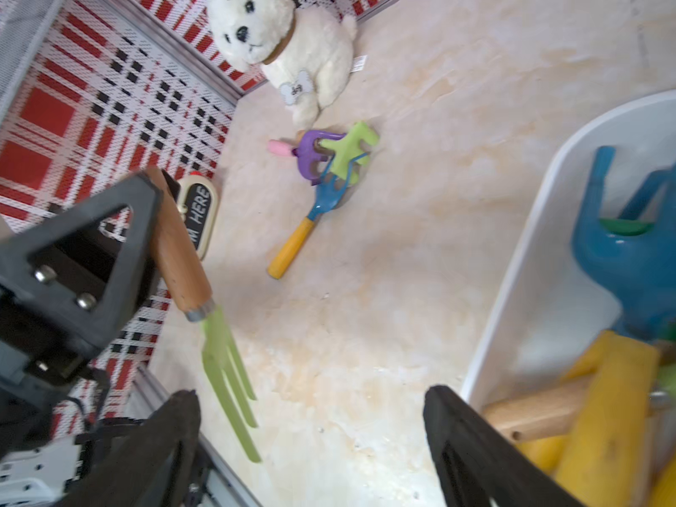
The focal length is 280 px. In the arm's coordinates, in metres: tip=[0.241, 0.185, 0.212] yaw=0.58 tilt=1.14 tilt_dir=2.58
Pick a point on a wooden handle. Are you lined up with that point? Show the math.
Wooden handle: at (279, 265)
Spot straight below the gripper: (478, 418)
Gap right in the image ~ -0.221 m
Gap up in the image ~ 0.189 m
Image right, in the arm's axes = (cos(yaw), sin(yaw)) = (cos(0.58), sin(0.58)) = (0.836, 0.548)
Image up, in the arm's axes = (-sin(yaw), cos(yaw)) = (-0.548, 0.836)
Move = gap right * image right + gap up * image up = -0.221 * (0.836, 0.548) + 0.189 * (-0.548, 0.836) = (-0.288, 0.037) m
New position = tip + move = (0.241, 0.185) + (-0.288, 0.037) = (-0.047, 0.222) m
Distance to move = sqrt((-0.288)**2 + 0.037**2) = 0.290 m
Lined up (within 0.02 m)? 0.290 >= 0.02, so no
